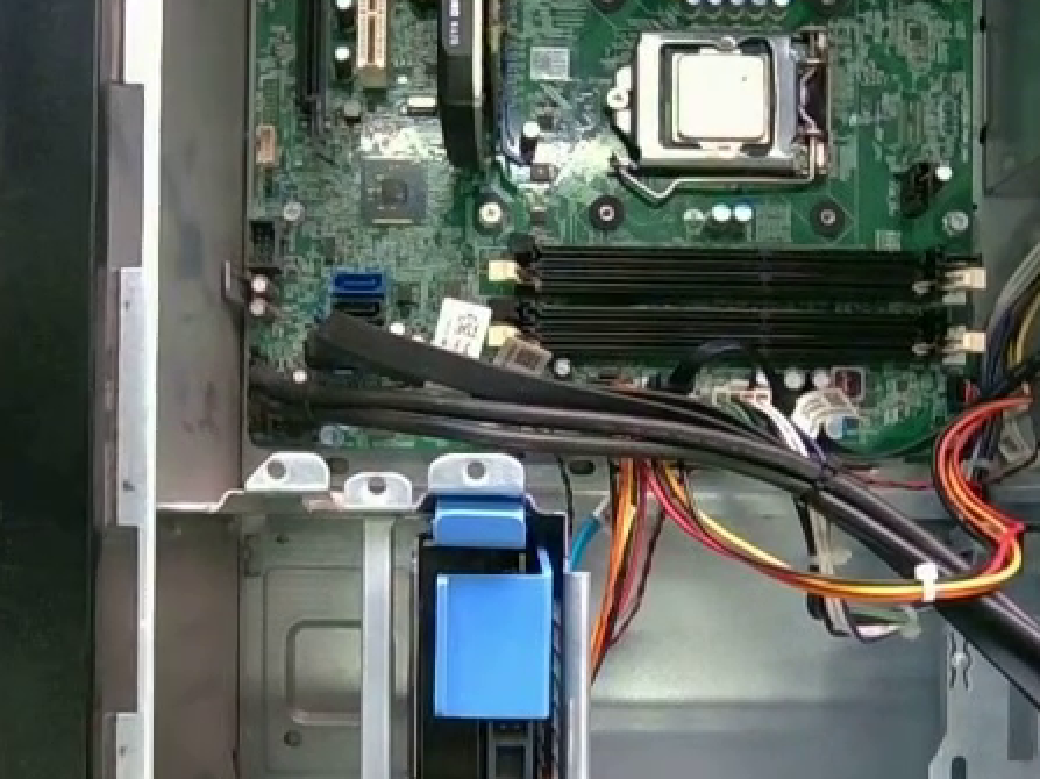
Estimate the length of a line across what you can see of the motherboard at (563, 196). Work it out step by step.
Physical size: about 24.4 cm
Endpoints: (252, 196), (973, 196)
Size in pixels = 973 - 252 = 721 px
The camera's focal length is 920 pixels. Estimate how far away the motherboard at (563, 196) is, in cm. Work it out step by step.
Distance from the camera = focal length * physical size / size in pixels = 920 * 24.4 / 721 = 31.1 cm
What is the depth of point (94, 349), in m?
0.15
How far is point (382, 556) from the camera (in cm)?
17.0
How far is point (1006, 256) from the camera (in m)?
0.32
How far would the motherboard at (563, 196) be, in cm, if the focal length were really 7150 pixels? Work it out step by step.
Distance from the camera = focal length * physical size / size in pixels = 7150 * 24.4 / 721 = 242.0 cm
